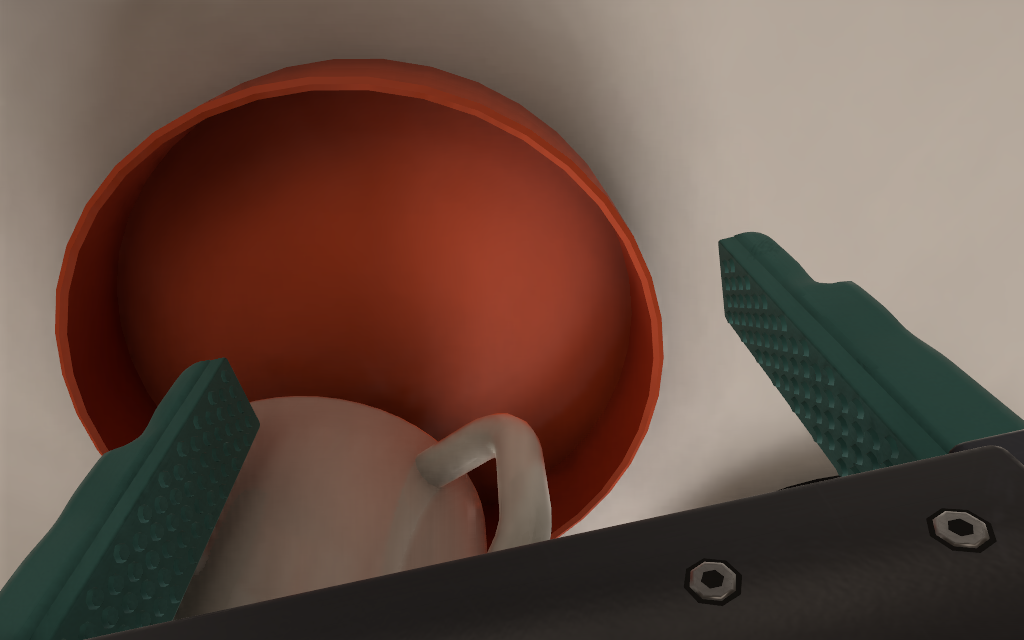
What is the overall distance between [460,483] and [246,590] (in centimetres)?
7.6

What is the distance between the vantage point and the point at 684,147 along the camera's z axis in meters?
0.201

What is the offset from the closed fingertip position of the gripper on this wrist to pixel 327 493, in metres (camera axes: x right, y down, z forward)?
(-0.035, 0.037, 0.004)

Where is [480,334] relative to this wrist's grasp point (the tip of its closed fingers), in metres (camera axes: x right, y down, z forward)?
(-0.003, 0.001, 0.069)

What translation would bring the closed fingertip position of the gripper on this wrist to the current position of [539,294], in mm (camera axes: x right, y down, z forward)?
(17, -12, 64)

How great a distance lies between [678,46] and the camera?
0.615 feet

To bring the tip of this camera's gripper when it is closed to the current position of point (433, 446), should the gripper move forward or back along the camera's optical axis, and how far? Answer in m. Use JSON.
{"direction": "forward", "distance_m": 0.028}

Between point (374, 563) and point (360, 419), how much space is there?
0.160 ft

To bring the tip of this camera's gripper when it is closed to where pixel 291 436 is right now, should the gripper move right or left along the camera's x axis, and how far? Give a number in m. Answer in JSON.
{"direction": "left", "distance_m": 0.049}

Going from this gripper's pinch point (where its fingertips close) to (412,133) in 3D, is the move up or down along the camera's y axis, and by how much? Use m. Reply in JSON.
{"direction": "up", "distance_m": 0.056}

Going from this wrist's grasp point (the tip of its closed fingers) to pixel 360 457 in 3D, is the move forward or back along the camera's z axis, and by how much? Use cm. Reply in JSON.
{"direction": "forward", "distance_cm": 1.9}

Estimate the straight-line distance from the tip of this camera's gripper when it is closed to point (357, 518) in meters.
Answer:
0.050

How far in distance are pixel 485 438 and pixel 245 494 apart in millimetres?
56

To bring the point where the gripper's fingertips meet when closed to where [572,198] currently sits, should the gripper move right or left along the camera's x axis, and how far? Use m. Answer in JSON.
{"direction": "right", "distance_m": 0.026}

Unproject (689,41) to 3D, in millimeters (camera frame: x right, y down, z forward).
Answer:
(49, -77, 187)

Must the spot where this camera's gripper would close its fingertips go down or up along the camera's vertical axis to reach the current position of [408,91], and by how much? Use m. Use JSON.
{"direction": "up", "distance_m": 0.057}

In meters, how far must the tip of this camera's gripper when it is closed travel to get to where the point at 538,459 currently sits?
0.031

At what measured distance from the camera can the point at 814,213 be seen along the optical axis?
0.213m

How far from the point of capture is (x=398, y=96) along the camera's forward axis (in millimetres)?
185

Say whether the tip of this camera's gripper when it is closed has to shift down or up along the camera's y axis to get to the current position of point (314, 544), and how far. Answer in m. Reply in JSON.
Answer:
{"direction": "down", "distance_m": 0.044}
